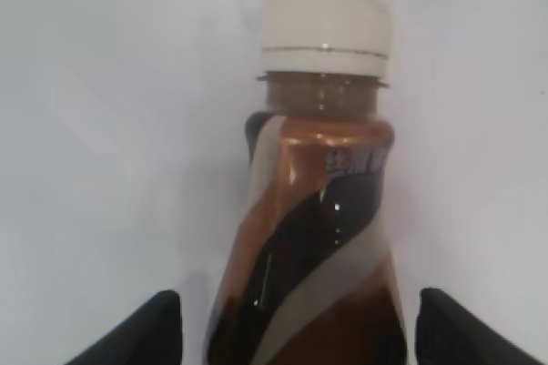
### The bottle, left or right of the fingertips, and how much? No need to be exact. Spell it out.
one millimetre to the right

